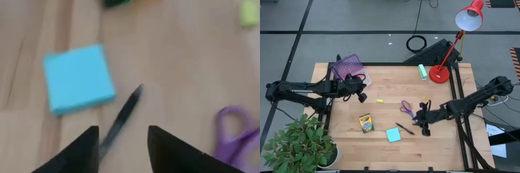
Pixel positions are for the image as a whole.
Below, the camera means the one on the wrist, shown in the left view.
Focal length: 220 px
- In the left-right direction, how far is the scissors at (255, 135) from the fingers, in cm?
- Roughly 14.4cm right for the scissors at (255, 135).
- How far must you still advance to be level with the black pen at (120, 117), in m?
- Around 0.125m to go.
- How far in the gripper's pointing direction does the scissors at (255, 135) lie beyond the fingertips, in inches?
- Around 3.7in forward.
